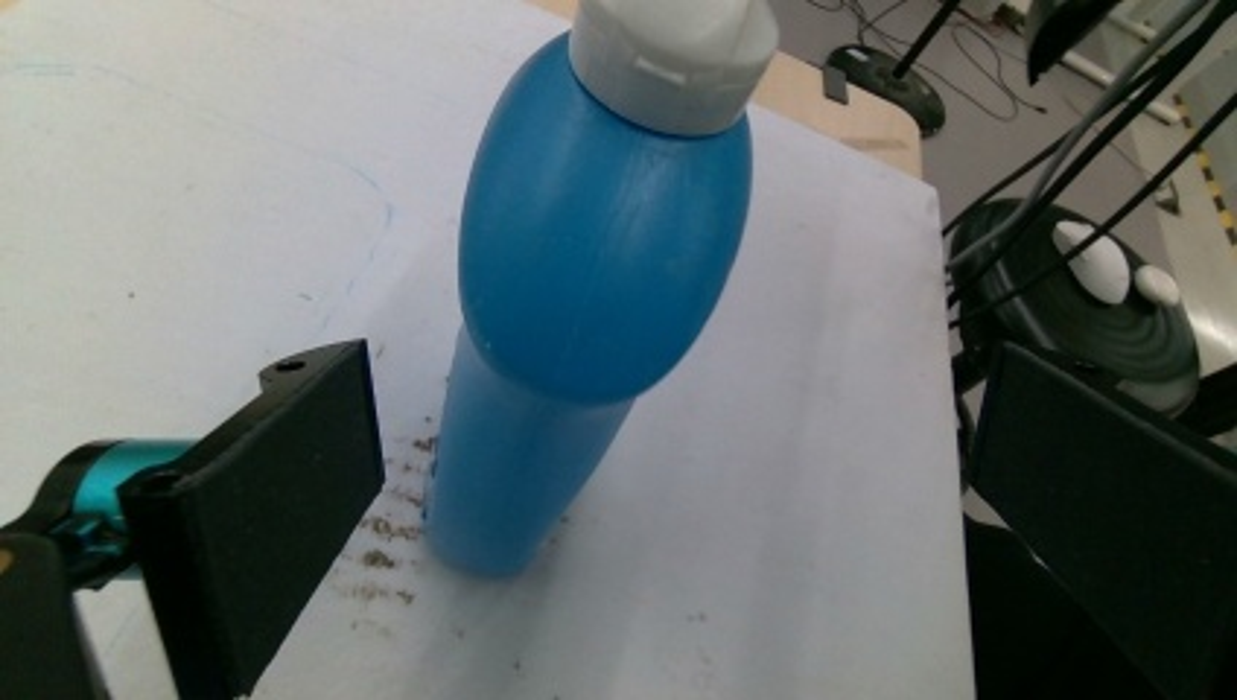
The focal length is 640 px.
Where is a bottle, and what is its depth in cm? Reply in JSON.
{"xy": [611, 167], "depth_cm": 10.1}
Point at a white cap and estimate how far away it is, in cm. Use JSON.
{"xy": [672, 56], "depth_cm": 9.2}
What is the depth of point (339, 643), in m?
0.201
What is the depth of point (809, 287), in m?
0.352
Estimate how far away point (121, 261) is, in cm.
24.6
